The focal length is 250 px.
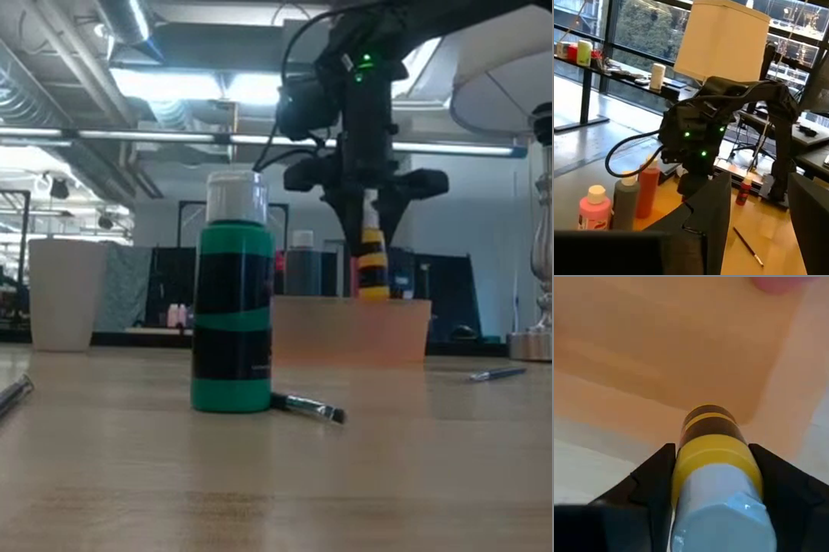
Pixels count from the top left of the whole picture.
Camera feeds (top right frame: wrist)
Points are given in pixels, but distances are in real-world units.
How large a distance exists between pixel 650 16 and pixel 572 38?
1.463 metres

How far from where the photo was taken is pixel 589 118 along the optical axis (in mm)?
3393

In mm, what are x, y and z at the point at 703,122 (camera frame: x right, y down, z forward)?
(24, -28, 470)

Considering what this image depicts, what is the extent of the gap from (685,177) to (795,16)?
338.7 cm

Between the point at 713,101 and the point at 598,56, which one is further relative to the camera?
the point at 598,56

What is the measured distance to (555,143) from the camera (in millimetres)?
2642

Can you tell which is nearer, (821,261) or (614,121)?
(821,261)

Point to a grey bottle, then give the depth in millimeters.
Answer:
(626, 200), 539 millimeters

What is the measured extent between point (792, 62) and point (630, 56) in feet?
10.693

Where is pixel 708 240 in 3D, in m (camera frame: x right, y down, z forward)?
(0.004, 0.026, 0.061)

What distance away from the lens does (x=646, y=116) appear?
156.06 inches

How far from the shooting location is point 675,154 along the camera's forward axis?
498mm

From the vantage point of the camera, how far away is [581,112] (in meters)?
3.142

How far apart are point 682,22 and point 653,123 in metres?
1.520

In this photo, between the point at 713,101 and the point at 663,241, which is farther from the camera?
the point at 713,101

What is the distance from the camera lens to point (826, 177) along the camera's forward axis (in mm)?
1067

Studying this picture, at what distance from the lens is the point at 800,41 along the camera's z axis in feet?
10.244

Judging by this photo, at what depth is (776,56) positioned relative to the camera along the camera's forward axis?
1.291 metres
